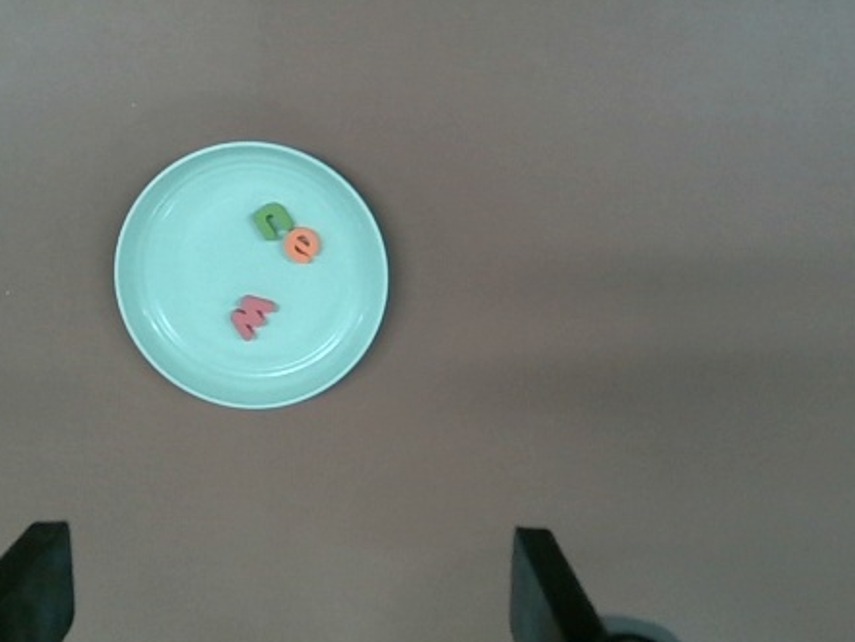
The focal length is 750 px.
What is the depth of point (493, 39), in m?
0.533
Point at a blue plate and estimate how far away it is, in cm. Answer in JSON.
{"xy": [194, 256], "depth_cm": 56.2}
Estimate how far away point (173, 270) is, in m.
0.564
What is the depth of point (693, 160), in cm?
55.1
